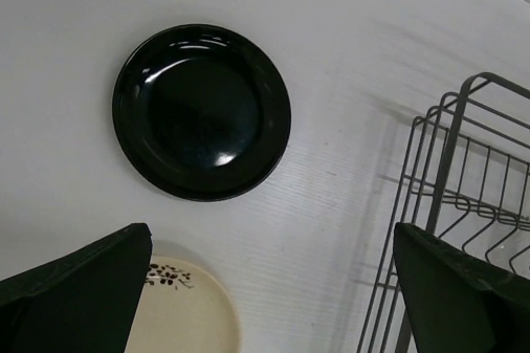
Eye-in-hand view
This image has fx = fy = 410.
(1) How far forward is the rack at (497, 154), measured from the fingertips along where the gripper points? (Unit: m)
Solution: approximately 0.246 m
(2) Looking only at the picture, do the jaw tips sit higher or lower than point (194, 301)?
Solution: higher
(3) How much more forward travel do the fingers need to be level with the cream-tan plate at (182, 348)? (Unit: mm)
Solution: approximately 32 mm
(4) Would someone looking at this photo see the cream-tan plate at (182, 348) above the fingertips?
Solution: no
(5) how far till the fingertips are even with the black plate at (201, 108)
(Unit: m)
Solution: approximately 0.196 m
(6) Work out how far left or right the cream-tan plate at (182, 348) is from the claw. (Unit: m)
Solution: left by 0.082 m
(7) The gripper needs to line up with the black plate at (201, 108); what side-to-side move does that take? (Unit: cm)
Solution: left by 6.6 cm
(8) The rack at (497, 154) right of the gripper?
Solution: yes
